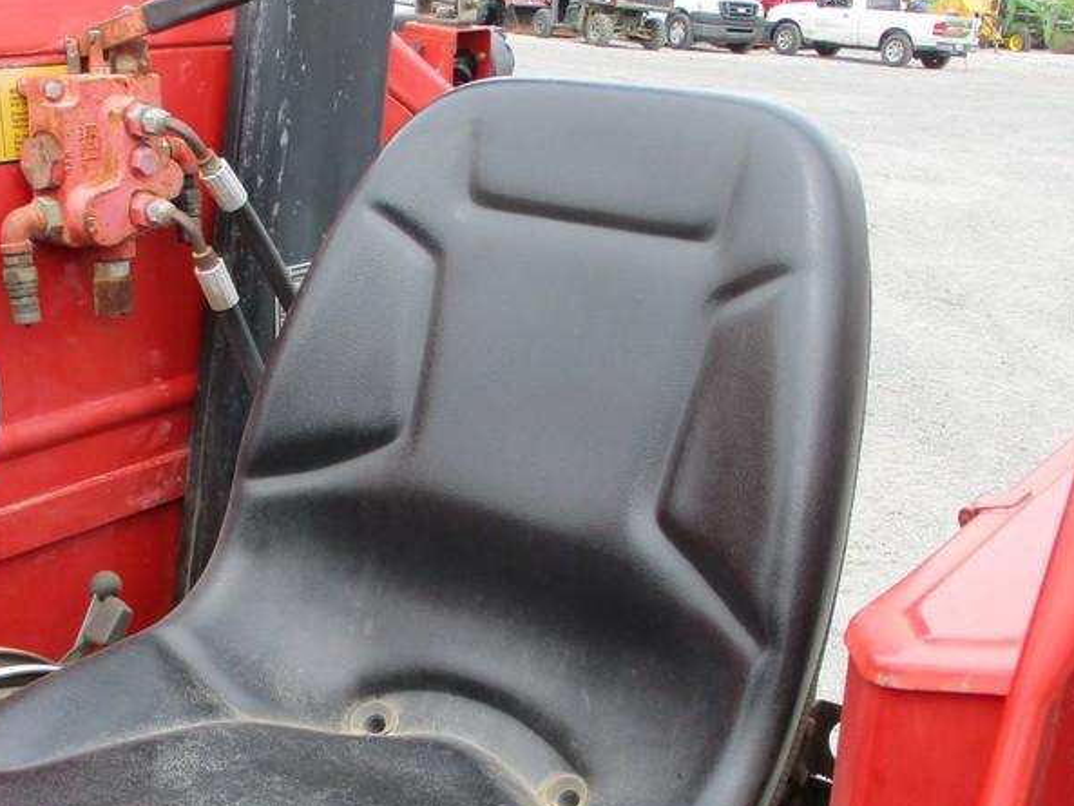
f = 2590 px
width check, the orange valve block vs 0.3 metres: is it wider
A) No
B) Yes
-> A
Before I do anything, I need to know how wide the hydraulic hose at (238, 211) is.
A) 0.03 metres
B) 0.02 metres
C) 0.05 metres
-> B
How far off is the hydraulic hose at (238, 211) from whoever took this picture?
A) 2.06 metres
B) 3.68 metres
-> A
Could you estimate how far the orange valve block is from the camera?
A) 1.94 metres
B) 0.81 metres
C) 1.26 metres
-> A
